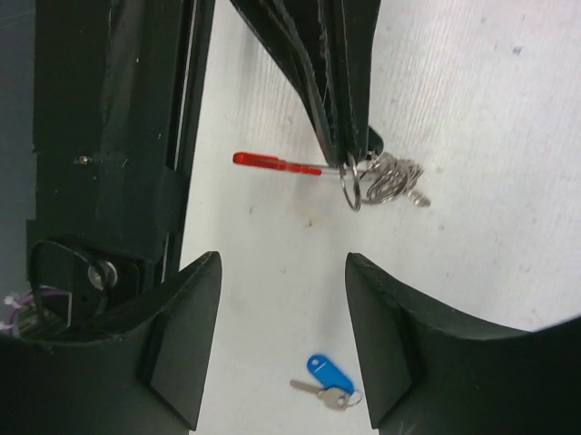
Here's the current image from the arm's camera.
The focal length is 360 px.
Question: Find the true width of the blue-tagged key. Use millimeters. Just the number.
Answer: 22

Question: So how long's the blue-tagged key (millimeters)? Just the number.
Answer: 43

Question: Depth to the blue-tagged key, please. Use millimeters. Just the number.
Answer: 313

